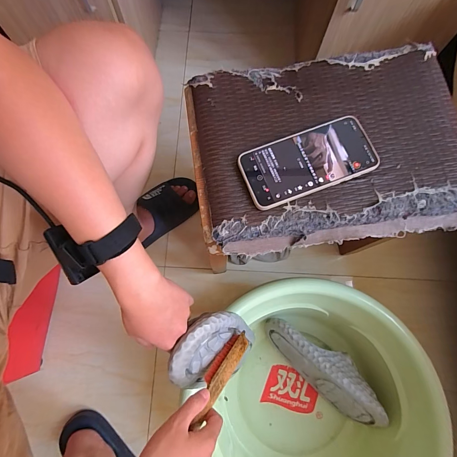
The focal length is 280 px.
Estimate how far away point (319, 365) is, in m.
0.56
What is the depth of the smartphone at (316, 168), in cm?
35.4
